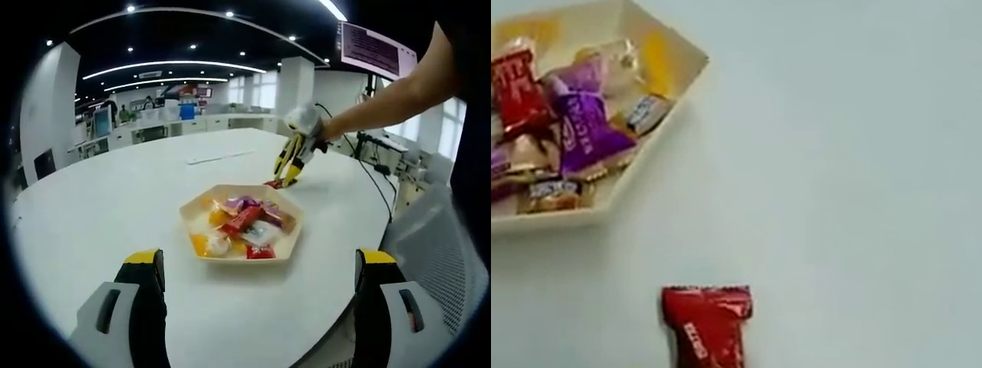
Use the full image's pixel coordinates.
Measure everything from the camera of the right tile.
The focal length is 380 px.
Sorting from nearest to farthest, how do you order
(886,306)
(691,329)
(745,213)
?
1. (691,329)
2. (886,306)
3. (745,213)

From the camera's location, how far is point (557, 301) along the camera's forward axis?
15.2 cm

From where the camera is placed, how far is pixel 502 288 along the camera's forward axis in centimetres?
15.2

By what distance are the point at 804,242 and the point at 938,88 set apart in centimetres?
19.8

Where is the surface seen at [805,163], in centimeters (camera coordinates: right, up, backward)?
(3.9, 1.2, -21.1)

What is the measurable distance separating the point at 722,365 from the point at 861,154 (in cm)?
14.7

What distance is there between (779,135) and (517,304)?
171 mm

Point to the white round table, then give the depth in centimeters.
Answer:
(870,131), 23.3 centimeters

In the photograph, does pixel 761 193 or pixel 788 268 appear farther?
pixel 761 193

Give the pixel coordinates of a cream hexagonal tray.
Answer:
(672, 24)

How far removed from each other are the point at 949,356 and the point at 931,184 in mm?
104

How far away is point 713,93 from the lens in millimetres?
244

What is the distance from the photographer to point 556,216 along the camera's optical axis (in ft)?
0.481

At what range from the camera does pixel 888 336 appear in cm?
15.2

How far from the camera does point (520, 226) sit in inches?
5.97

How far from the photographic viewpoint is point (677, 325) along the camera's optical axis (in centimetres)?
14.1

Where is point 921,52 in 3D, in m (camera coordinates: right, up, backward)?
(0.174, 0.126, -0.310)

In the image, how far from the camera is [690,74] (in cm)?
21.5

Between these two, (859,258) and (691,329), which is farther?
(859,258)
